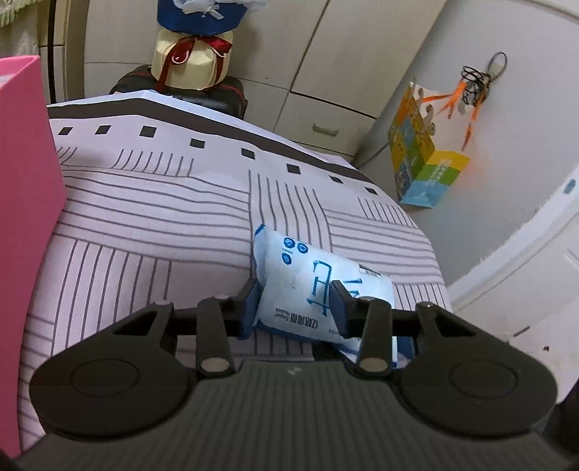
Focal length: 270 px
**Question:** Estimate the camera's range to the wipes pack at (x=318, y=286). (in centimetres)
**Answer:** Roughly 15.6 centimetres

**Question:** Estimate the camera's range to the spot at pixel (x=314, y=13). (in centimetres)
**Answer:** Roughly 60.0 centimetres

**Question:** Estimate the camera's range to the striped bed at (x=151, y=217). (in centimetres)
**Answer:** Roughly 17.9 centimetres

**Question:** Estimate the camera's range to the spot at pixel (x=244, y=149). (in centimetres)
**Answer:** Roughly 27.6 centimetres

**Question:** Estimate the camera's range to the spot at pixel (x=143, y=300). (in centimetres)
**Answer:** Roughly 14.0 centimetres

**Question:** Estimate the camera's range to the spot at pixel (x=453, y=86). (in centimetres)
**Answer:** Roughly 58.6 centimetres

